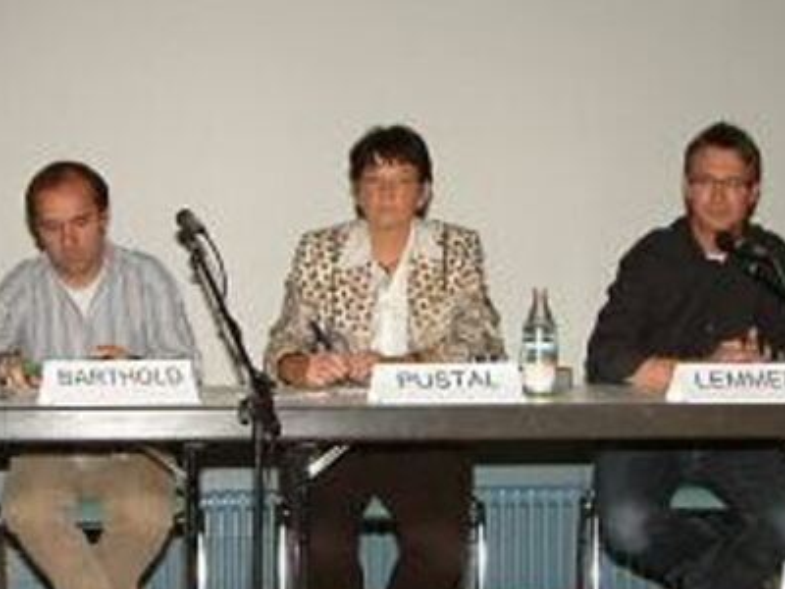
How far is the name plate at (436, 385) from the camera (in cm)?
272.5
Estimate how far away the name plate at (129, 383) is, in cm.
268.8
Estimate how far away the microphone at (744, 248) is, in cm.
274.3
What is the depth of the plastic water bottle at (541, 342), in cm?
297.7
